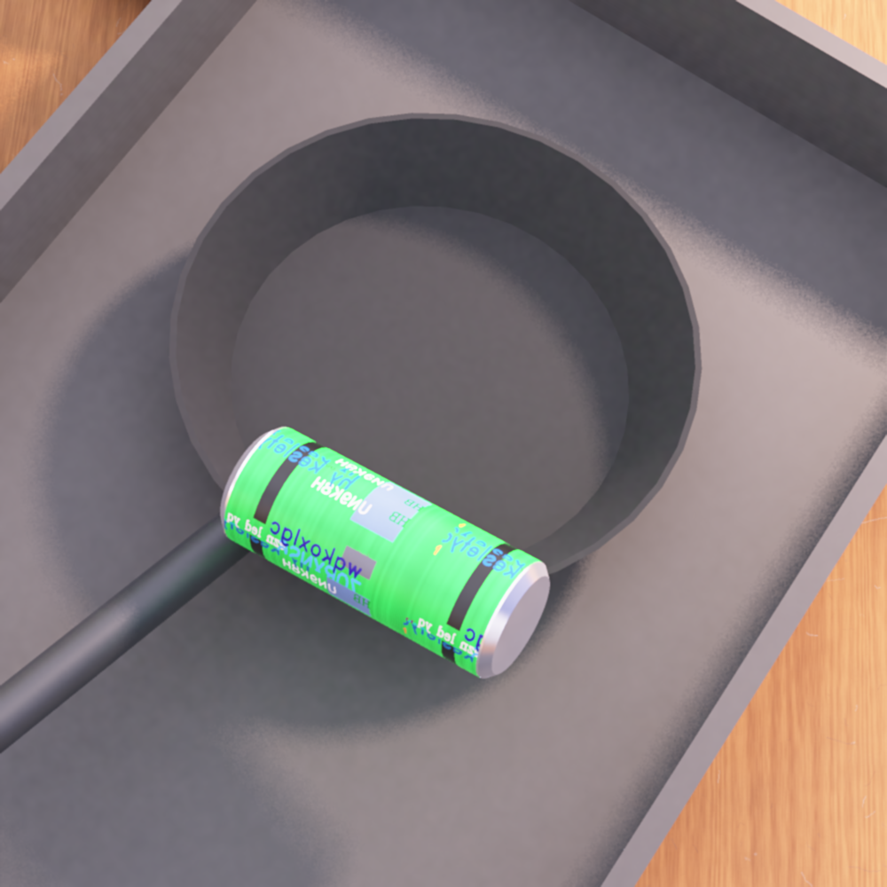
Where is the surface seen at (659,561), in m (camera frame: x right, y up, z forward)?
(0.098, -0.054, 1.055)

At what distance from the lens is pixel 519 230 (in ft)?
3.653

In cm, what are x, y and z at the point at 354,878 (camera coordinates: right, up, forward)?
(-3.8, -18.5, 98.6)

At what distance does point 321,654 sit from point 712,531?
7.44 inches

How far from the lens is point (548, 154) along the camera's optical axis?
108.8 centimetres

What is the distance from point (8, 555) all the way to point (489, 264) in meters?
0.265

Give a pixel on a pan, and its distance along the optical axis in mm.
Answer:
[419,351], 1083 mm

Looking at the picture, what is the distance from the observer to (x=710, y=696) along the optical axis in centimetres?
103.1

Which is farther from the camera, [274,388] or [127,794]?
[274,388]

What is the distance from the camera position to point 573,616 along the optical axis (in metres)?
1.041

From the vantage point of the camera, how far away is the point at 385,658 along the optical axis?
3.367ft

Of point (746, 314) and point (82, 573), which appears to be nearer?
point (82, 573)

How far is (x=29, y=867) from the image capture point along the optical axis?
0.977 metres

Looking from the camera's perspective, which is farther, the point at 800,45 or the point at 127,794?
the point at 800,45

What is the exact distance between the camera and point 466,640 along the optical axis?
36.28 inches

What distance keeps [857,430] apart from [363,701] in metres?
0.269

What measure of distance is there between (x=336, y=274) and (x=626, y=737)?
25.9 centimetres

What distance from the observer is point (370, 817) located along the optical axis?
0.997 metres
